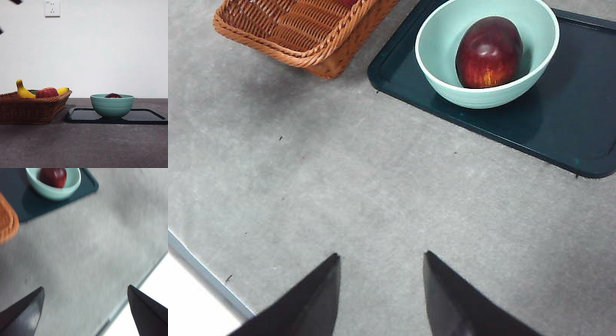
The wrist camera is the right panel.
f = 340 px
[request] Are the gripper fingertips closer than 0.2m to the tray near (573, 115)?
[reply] No
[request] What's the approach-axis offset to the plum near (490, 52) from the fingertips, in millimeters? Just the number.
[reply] 209
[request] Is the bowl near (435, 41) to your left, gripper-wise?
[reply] No
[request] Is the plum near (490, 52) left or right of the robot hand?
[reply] right
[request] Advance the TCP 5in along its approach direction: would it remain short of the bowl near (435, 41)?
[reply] Yes
